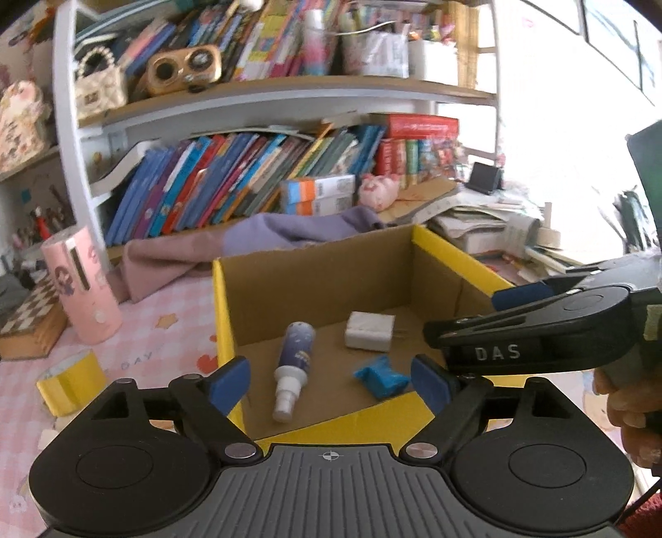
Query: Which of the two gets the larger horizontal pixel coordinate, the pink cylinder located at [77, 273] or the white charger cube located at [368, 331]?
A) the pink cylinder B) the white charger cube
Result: B) the white charger cube
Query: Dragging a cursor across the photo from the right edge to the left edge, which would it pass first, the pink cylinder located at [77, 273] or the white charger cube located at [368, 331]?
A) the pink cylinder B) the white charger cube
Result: B) the white charger cube
